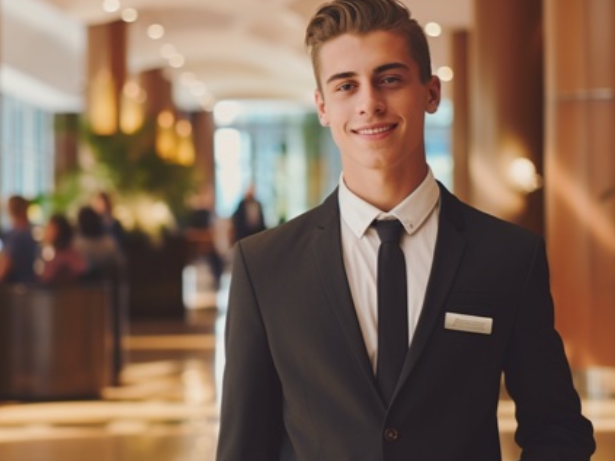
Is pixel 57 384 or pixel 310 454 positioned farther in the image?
pixel 57 384

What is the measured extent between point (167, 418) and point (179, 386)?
169 cm

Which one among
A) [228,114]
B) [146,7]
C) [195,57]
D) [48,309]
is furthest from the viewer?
[228,114]

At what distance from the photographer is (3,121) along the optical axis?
29.0 meters

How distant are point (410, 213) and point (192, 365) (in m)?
10.4

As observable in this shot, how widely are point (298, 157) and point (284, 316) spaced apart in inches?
1885

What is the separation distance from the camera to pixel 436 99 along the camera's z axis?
6.70 feet

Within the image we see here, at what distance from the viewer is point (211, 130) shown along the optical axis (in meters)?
46.0

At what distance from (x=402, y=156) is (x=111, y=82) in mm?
19414

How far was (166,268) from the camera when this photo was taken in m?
17.5

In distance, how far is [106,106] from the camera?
821 inches

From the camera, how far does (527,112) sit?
18.1 meters

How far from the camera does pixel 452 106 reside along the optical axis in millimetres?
24485

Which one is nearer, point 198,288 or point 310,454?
point 310,454

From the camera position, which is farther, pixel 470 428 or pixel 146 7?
pixel 146 7

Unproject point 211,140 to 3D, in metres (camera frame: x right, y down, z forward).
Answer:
(-3.20, -3.00, 45.69)

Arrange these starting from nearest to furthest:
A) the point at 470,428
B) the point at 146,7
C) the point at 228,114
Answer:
1. the point at 470,428
2. the point at 146,7
3. the point at 228,114

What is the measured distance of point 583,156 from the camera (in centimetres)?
1032

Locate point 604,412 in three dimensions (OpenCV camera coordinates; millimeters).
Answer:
(2024, 1241, 9421)

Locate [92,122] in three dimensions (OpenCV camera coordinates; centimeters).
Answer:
(-321, -161, 2044)

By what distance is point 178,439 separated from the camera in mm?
8272

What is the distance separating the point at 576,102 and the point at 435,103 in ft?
28.0

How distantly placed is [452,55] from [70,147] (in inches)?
424
